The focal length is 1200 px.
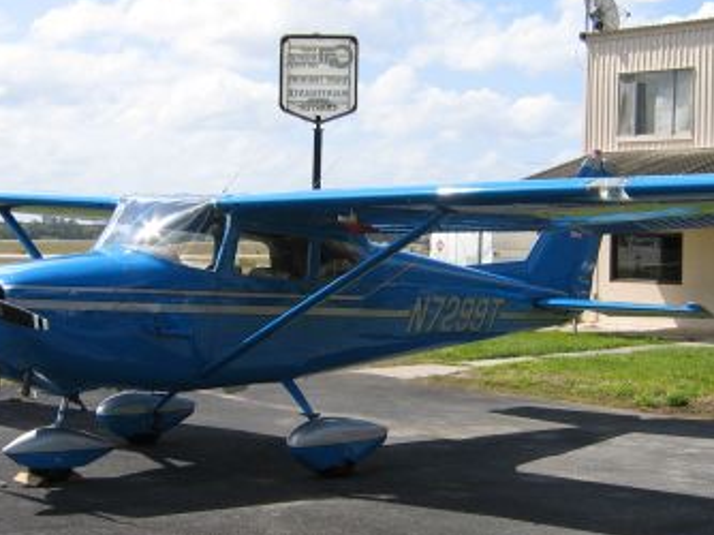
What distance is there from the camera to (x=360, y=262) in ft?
34.9

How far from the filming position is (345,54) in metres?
18.1

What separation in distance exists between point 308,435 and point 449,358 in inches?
373

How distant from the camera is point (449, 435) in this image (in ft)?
38.8

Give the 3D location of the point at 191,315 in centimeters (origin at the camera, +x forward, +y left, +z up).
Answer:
(933, 129, -37)

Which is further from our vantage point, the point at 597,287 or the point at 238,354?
the point at 597,287

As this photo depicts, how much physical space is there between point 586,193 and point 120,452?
15.7ft

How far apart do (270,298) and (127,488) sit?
2.00m

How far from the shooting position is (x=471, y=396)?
14830 mm

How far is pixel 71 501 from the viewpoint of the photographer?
329 inches

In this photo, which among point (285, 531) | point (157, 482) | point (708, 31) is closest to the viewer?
point (285, 531)

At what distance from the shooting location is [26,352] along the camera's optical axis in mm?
8328

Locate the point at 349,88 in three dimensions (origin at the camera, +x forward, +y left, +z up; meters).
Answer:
(18.04, 0.11, 2.67)

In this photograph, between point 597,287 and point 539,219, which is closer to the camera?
point 539,219

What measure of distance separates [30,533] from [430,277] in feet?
16.8

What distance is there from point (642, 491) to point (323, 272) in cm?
324

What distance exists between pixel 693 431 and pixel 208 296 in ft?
18.0

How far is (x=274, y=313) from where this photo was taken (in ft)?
32.9

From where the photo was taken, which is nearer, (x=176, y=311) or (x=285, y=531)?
(x=285, y=531)

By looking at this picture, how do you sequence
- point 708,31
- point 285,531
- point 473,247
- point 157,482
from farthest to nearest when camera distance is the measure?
point 473,247 → point 708,31 → point 157,482 → point 285,531

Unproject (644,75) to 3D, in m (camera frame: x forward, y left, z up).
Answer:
(24.85, -5.94, 3.95)

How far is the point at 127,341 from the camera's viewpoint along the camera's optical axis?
890cm

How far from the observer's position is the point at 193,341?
9.35m
